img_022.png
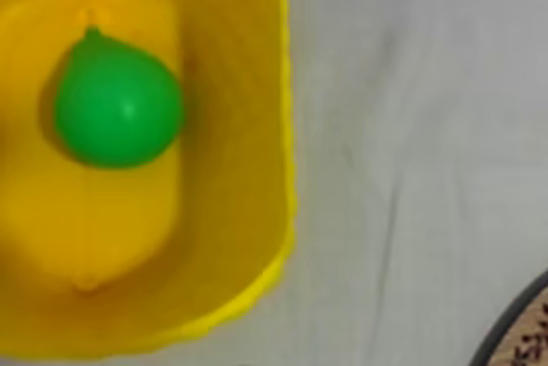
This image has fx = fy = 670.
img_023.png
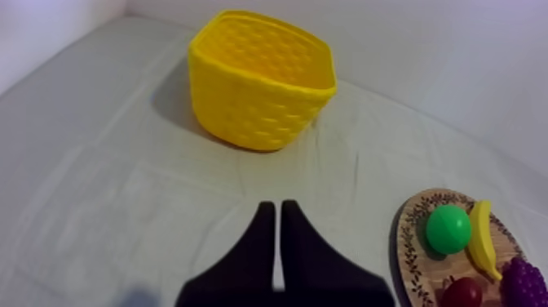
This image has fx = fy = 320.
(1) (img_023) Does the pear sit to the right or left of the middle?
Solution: right
